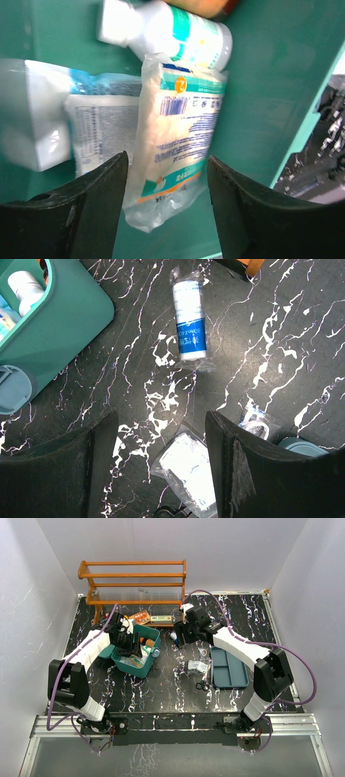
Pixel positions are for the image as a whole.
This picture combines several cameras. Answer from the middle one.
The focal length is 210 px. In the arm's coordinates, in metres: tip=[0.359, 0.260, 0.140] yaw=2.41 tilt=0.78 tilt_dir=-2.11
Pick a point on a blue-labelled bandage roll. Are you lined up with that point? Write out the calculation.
Blue-labelled bandage roll: pixel (188, 319)
Spot straight below the gripper: (181, 392)
Gap right in the picture: about 0.011 m
Gap up in the picture: about 0.084 m
Picture right, in the arm's axes = (cos(yaw), sin(yaw)) = (cos(2.41), sin(2.41)) = (-0.744, 0.668)
Picture up, in the arm's axes = (-sin(yaw), cos(yaw)) = (-0.668, -0.744)
Move = gap right * picture right + gap up * picture up = 0.011 * (-0.744, 0.668) + 0.084 * (-0.668, -0.744) = (-0.064, -0.055) m
Goal = tip + move = (0.359, 0.260) + (-0.064, -0.055) = (0.295, 0.205) m
Length of the move = sqrt((-0.064)^2 + (-0.055)^2) = 0.084 m
Lined up (within 0.02 m)? 0.084 >= 0.02, so no
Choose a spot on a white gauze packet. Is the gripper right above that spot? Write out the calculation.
White gauze packet: pixel (188, 470)
Spot straight below the gripper: (181, 392)
Gap right in the picture: about 0.013 m
Gap up in the picture: about -0.095 m
Picture right, in the arm's axes = (cos(yaw), sin(yaw)) = (cos(2.41), sin(2.41)) = (-0.744, 0.668)
Picture up, in the arm's axes = (-sin(yaw), cos(yaw)) = (-0.668, -0.744)
Move = gap right * picture right + gap up * picture up = 0.013 * (-0.744, 0.668) + (-0.095) * (-0.668, -0.744) = (0.054, 0.079) m
Goal = tip + move = (0.359, 0.260) + (0.054, 0.079) = (0.413, 0.339) m
Length of the move = sqrt(0.054^2 + 0.079^2) = 0.096 m
Lined up (within 0.02 m)? 0.096 >= 0.02, so no
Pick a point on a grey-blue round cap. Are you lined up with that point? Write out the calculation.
Grey-blue round cap: pixel (13, 388)
Spot straight below the gripper: (181, 392)
Gap right in the picture: about -0.132 m
Gap up in the picture: about 0.013 m
Picture right, in the arm's axes = (cos(yaw), sin(yaw)) = (cos(2.41), sin(2.41)) = (-0.744, 0.668)
Picture up, in the arm's axes = (-sin(yaw), cos(yaw)) = (-0.668, -0.744)
Move = gap right * picture right + gap up * picture up = -0.132 * (-0.744, 0.668) + 0.013 * (-0.668, -0.744) = (0.090, -0.098) m
Goal = tip + move = (0.359, 0.260) + (0.090, -0.098) = (0.449, 0.162) m
Length of the move = sqrt(0.090^2 + (-0.098)^2) = 0.133 m
Lined up (within 0.02 m)? 0.133 >= 0.02, so no
